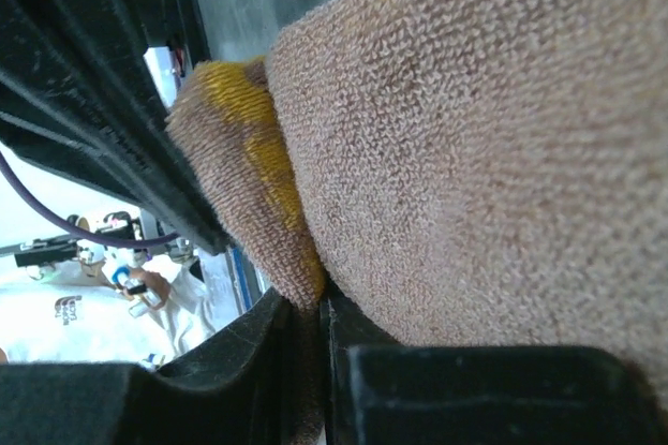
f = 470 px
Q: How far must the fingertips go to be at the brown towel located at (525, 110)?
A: My estimate: 103 millimeters.
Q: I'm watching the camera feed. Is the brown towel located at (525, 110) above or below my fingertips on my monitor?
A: The brown towel located at (525, 110) appears above the fingertips in the camera image.
